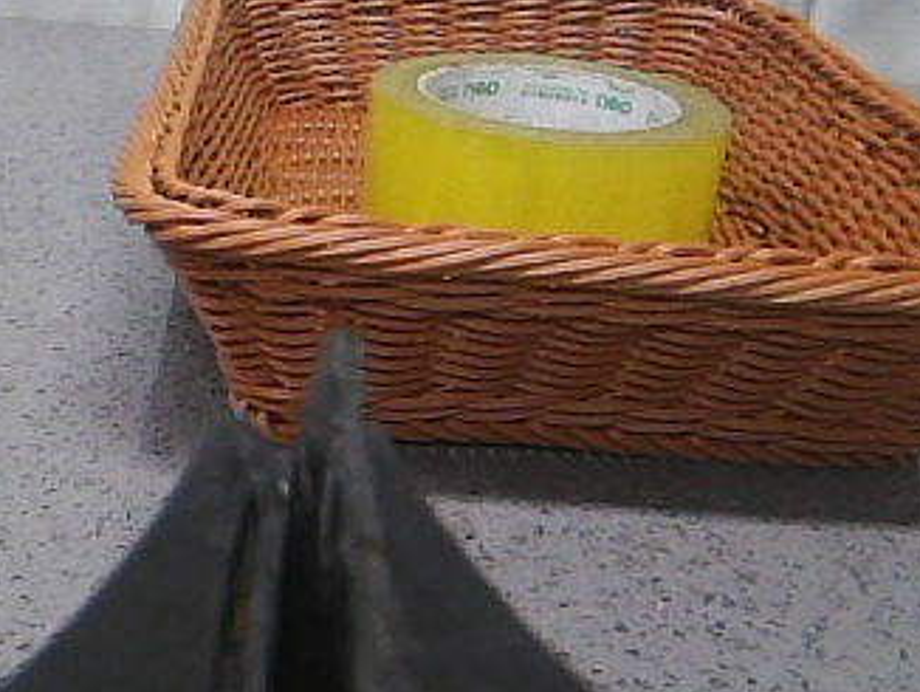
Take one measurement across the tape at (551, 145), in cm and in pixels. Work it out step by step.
True size ~ 10.6 cm
Edges: (365, 131), (724, 161)
Size in pixels = sqrt((724 - 365)**2 + (161 - 131)**2) = 360 px
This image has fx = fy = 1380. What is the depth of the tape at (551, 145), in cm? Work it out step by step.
Depth = focal length * true size / size in pixels = 1380 * 10.6 / 360 = 40.6 cm
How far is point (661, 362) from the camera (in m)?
0.317
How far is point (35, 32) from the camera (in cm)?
76.4
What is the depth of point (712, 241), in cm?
48.4
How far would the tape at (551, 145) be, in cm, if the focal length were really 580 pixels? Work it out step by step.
Depth = focal length * true size / size in pixels = 580 * 10.6 / 360 = 17.1 cm
